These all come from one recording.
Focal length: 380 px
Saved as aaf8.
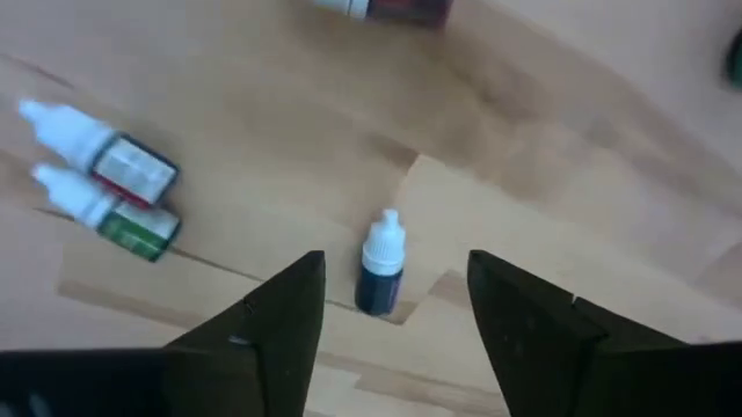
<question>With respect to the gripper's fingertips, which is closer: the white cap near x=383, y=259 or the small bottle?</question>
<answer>The white cap.</answer>
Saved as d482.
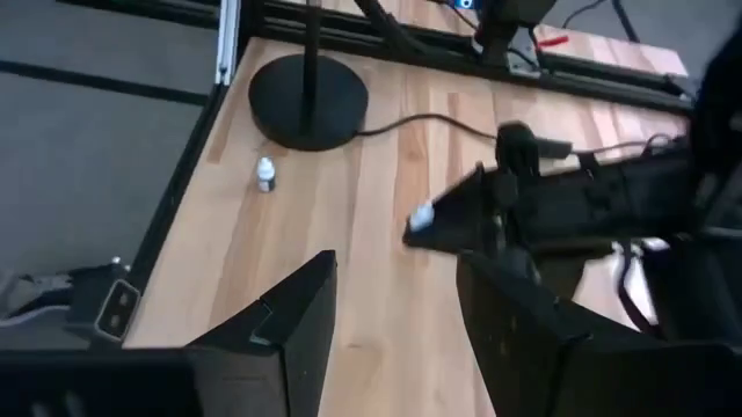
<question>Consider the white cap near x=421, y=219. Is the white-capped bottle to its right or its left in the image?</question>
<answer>Left.</answer>
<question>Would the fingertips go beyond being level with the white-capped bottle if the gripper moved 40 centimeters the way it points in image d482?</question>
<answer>Yes.</answer>
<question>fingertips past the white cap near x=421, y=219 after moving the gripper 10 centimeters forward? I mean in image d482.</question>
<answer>No.</answer>
